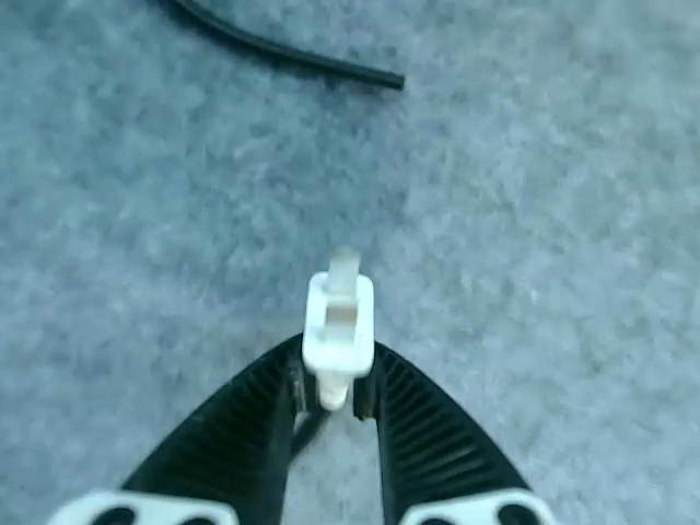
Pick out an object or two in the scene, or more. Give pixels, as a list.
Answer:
- plug [340, 322]

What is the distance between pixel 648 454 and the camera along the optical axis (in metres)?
0.170

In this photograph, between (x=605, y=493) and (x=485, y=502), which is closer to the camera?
(x=485, y=502)

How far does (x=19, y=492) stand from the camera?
0.159 m

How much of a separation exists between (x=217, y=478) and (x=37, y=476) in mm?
114

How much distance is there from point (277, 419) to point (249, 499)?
1.8cm

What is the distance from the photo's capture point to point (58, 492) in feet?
0.525

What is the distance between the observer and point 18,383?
14.9 centimetres

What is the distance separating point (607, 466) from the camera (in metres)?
0.170

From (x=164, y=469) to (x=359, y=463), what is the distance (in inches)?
3.45

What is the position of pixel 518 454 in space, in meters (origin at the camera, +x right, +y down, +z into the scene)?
(0.052, 0.065, 0.167)

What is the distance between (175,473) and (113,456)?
90 millimetres

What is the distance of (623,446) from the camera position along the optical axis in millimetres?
169

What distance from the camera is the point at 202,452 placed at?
0.291 feet

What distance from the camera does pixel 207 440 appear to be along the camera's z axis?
91 millimetres

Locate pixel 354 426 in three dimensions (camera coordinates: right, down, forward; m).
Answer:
(-0.003, 0.052, 0.157)

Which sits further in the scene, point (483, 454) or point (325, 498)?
point (325, 498)
